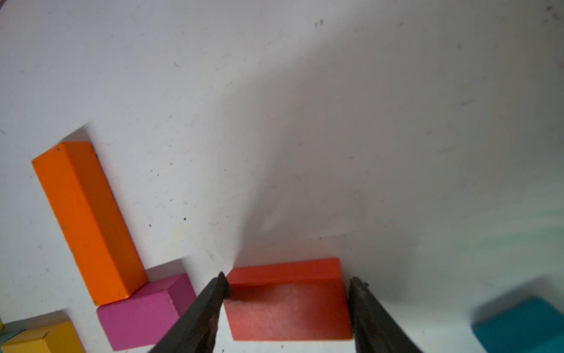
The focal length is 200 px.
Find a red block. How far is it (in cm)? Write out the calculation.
Position in the image: (290, 308)
Edge pixels: (226, 310), (345, 298)
Apparent span = sqrt((345 - 226)^2 + (310 - 298)^2) = 120 px
Actual span ≈ 5.8 cm
Depth = focal length * actual span / apparent span = 200 * 5.8 / 120 = 9.7 cm
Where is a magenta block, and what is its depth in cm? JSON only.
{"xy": [143, 312], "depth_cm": 11.2}
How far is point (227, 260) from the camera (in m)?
0.111
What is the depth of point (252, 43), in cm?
9.0
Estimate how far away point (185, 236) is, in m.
0.114
